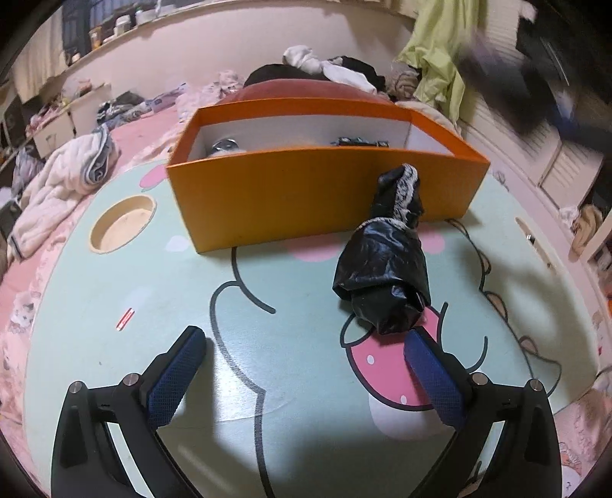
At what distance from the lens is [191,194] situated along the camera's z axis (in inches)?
4.44

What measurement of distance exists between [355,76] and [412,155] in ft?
3.273

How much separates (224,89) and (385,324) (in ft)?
3.831

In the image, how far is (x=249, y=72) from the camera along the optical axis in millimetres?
951

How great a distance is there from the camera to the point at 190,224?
5.02 inches

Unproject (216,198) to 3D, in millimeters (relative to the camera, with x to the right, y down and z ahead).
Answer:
(-49, -34, 121)

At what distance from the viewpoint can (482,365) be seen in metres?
0.105

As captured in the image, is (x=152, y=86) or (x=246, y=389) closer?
(x=246, y=389)

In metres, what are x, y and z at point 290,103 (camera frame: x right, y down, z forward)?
(-0.016, -0.154, 0.195)

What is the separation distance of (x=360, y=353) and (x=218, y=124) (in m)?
0.225

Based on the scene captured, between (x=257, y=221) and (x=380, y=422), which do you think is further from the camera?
(x=257, y=221)

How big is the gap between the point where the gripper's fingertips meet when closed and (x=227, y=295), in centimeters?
4.7

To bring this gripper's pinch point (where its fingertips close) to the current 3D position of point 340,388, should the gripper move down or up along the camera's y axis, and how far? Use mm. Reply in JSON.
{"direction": "down", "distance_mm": 27}

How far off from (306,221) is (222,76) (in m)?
1.183

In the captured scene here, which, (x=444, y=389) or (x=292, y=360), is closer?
(x=444, y=389)

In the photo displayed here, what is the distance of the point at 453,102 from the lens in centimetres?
62.3

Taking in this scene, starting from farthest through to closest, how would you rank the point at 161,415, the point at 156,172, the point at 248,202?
the point at 156,172 → the point at 248,202 → the point at 161,415

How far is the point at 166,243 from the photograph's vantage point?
0.506ft

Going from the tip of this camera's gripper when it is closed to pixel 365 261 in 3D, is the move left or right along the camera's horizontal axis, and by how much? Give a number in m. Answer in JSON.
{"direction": "right", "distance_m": 0.028}

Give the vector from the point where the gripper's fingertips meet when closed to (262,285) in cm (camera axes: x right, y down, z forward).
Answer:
(-2.5, -2.0, 0.6)

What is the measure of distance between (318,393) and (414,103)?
100.5 centimetres

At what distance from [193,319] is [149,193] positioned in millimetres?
161

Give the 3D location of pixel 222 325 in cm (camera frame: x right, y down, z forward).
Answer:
(-4.5, 3.5, 11.9)

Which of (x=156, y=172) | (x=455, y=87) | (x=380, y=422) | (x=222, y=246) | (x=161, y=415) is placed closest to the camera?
(x=161, y=415)

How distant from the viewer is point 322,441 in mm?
83

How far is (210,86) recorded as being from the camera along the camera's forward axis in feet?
2.739

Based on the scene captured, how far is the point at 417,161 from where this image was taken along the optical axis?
0.129m
